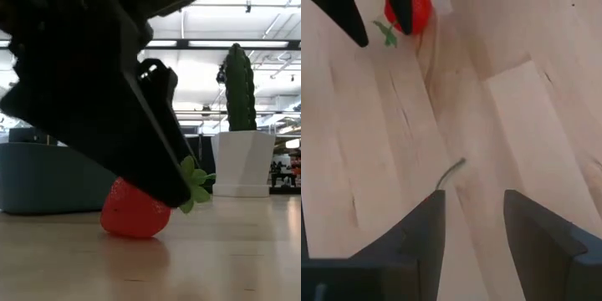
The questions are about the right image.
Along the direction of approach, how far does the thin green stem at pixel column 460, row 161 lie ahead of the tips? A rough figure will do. 11 centimetres
